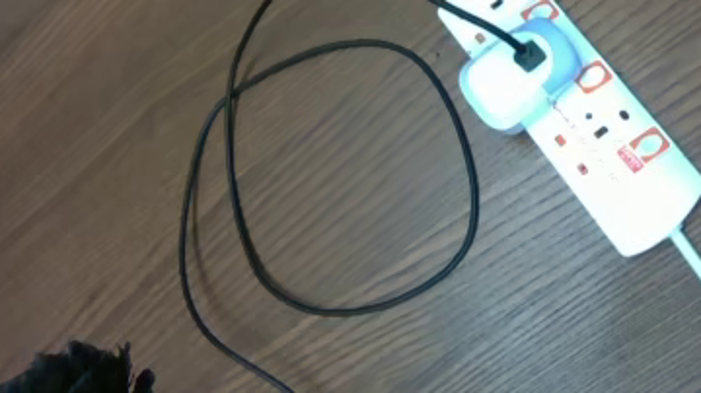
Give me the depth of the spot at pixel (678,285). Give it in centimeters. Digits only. 36.5
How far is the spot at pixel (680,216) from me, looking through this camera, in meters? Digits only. 0.343
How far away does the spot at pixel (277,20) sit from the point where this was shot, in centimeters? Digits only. 50.0
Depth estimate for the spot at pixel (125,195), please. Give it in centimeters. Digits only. 55.0
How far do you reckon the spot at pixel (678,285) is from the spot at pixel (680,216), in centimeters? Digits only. 4.8
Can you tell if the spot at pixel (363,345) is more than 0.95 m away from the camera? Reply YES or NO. NO
